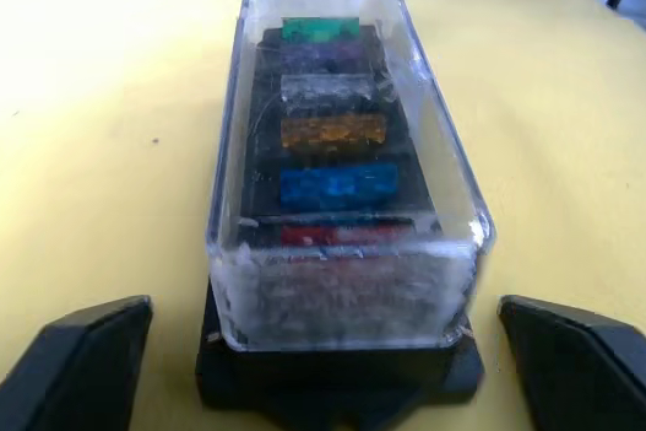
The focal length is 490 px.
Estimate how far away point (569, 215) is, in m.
0.124
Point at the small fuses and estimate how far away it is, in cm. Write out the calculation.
Position in the image: (334, 183)
Endpoints: (280, 192), (396, 184)
Size in pixels = sqrt((396 - 280)**2 + (192 - 184)**2) = 116 px
True size ~ 1.9 cm
Depth = focal length * true size / size in pixels = 490 * 1.9 / 116 = 8.0 cm
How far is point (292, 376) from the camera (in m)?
0.083
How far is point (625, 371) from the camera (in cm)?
6.5
